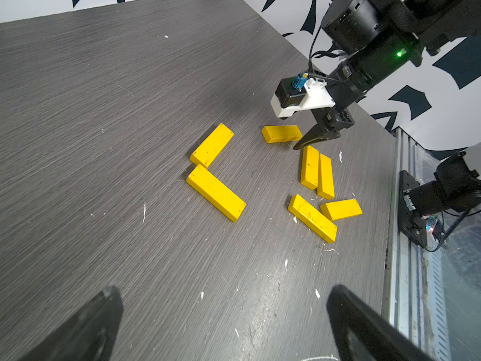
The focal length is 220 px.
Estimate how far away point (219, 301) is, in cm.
25.8
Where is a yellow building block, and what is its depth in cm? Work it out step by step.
Pixel: (300, 207)
Edge pixels: (291, 200), (335, 237)
Apparent size = √((335 - 291)² + (237 - 200)²) = 57 px
Actual size ≈ 9.4 cm
Distance from the camera = focal length · actual size / apparent size = 220 · 9.4 / 57 = 36.3 cm
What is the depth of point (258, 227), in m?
0.33
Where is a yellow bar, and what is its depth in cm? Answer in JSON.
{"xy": [274, 133], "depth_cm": 42.1}
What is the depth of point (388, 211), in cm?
47.9
